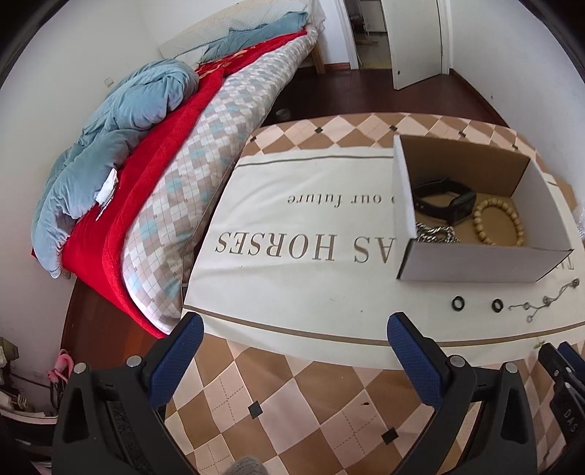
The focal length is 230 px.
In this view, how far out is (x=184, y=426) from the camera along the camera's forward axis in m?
0.163

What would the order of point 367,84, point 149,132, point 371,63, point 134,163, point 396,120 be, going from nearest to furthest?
1. point 396,120
2. point 134,163
3. point 149,132
4. point 367,84
5. point 371,63

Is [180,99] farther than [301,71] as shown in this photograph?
No

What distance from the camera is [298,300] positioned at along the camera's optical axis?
20.7 cm

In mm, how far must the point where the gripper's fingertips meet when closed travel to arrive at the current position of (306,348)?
75

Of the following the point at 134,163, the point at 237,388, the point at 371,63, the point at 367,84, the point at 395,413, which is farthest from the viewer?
the point at 371,63

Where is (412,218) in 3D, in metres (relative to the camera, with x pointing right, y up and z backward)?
(0.080, 0.020, -0.135)

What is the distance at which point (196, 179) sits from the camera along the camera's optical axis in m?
0.367

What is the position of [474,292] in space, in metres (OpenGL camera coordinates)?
(0.169, -0.042, -0.158)

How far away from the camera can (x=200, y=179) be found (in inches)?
14.59

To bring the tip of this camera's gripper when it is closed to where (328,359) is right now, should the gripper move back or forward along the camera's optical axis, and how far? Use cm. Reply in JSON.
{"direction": "forward", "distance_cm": 4.2}

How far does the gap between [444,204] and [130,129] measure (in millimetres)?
783

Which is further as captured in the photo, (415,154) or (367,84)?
(367,84)

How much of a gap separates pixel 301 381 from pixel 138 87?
2.718ft

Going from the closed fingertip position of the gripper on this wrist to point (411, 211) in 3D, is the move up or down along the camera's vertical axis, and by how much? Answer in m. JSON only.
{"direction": "up", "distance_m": 0.060}

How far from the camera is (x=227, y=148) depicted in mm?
416

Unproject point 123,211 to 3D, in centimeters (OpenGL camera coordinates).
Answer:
(-28.3, 6.0, -29.1)

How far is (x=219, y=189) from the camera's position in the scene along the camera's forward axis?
1.334 ft

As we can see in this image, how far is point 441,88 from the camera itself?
3.579 ft

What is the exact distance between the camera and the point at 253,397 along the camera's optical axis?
170 millimetres

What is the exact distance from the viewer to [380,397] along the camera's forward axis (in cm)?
14.4

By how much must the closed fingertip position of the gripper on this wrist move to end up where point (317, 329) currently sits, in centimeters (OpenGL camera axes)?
(2.1, -3.7, -5.8)

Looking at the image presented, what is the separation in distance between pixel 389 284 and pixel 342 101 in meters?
1.431

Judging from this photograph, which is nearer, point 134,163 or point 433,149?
point 433,149

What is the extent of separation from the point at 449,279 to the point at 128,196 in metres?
0.472

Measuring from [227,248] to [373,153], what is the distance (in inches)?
8.96
